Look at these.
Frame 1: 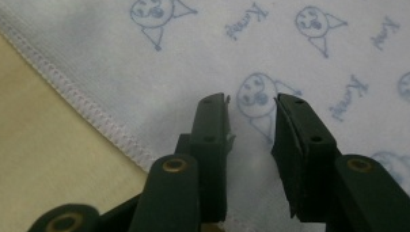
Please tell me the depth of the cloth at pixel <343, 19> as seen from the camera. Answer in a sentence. The range from the camera to the cloth at pixel <343, 19> is 15.4 cm.
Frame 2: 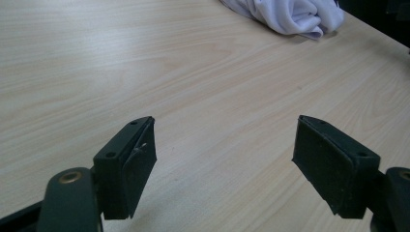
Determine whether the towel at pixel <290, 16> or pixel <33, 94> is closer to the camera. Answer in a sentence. When the towel at pixel <290, 16> and pixel <33, 94> are compared by distance to the camera, the closer is pixel <33, 94>.
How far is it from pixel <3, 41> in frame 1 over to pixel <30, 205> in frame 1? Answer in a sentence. The straight-line distance between pixel <3, 41> in frame 1 and pixel <30, 205> in frame 1 is 6.6 cm.
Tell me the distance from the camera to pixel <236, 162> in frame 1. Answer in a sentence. The camera sees pixel <236, 162> in frame 1 at a depth of 10.9 cm.
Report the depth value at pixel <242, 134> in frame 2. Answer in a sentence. Pixel <242, 134> in frame 2 lies at roughly 18.8 cm from the camera.
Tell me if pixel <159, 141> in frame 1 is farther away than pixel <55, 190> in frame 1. nope
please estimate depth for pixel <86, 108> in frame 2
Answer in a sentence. The z-distance from the camera to pixel <86, 108> in frame 2 is 16.6 cm.
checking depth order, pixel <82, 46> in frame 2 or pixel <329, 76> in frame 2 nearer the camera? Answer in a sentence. When pixel <82, 46> in frame 2 and pixel <329, 76> in frame 2 are compared by distance to the camera, the closer is pixel <82, 46> in frame 2.
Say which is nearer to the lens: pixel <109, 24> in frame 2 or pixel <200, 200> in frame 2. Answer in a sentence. Looking at pixel <109, 24> in frame 2 and pixel <200, 200> in frame 2, the camera sits closer to pixel <200, 200> in frame 2.
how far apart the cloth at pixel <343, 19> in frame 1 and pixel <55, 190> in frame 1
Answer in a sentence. From the cloth at pixel <343, 19> in frame 1 to pixel <55, 190> in frame 1 it is 16.3 cm.
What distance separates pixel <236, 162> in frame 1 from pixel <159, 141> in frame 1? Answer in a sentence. Pixel <236, 162> in frame 1 and pixel <159, 141> in frame 1 are 3.0 cm apart.
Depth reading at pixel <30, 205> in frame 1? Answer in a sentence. From the lens, pixel <30, 205> in frame 1 is about 12.3 cm away.
